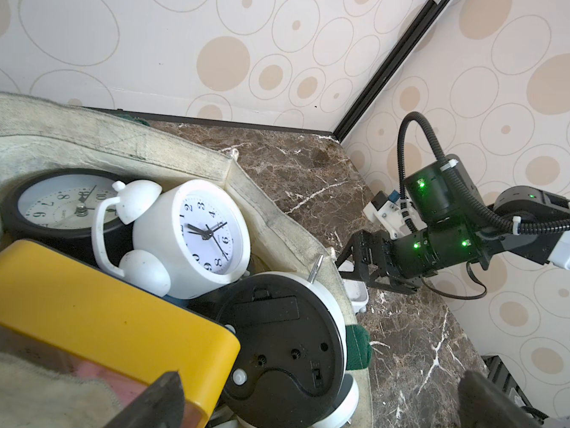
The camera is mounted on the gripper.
Which direction should the gripper move sideways to give the white twin-bell clock located at [200, 231] a wide berth?
[A] right
[B] left
[A] right
From the camera's view, to reach the yellow clock located at [94, 316], which way must the black-backed clock located at [283, 346] travel horizontally?
[A] right
[B] left
[B] left
Select farther or closer: relative to the camera, which way must the yellow clock located at [94, 316] move to reach the black-backed clock located at [283, 346]?
[A] closer
[B] farther
[B] farther
Is it true that advancing the gripper 6cm would make its fingertips undershoot the white twin-bell clock located at [200, 231]?
[A] Yes
[B] No
[A] Yes
Moving the yellow clock located at [94, 316] toward the white twin-bell clock located at [200, 231]: up or down, as seen in the picture?
[A] up
[B] down
[A] up
To get to the white twin-bell clock located at [200, 231], what vertical direction in the photo does the black-backed clock located at [283, 346] need to move in?
[A] up
[B] down
[A] up
